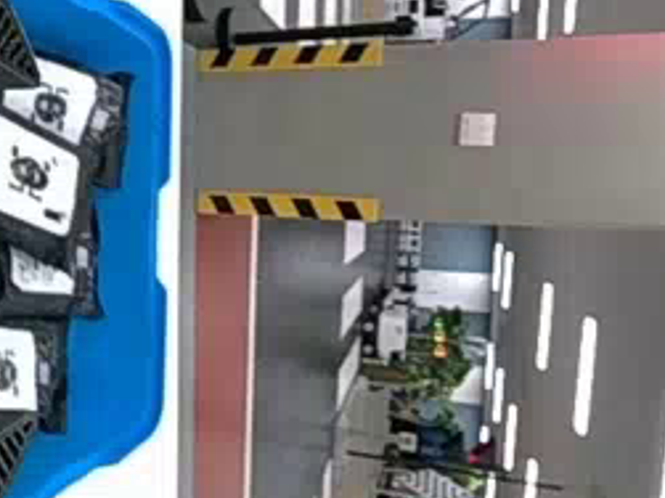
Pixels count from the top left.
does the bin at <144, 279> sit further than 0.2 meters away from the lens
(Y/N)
Y
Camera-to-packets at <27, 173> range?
0.31 meters
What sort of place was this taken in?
A large indoor space like a parking garage or warehouse
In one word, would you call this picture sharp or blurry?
Blurry
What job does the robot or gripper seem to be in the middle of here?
It seems to be picking or sorting black-and-white packets in a blue container.
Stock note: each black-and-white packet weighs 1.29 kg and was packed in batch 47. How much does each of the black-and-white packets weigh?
1.29 kg
